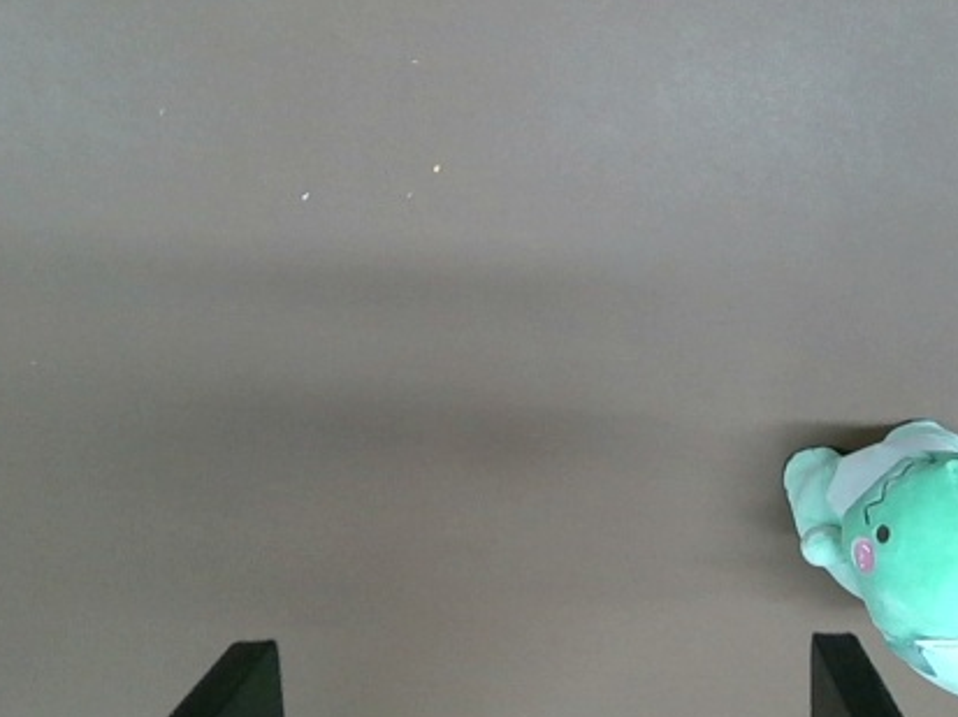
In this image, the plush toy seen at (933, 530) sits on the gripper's right.
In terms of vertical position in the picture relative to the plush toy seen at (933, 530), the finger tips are further down.
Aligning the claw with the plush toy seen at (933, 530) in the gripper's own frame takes 16 cm to the right and 6 cm down.
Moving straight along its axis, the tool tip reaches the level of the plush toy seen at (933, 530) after 23 cm.
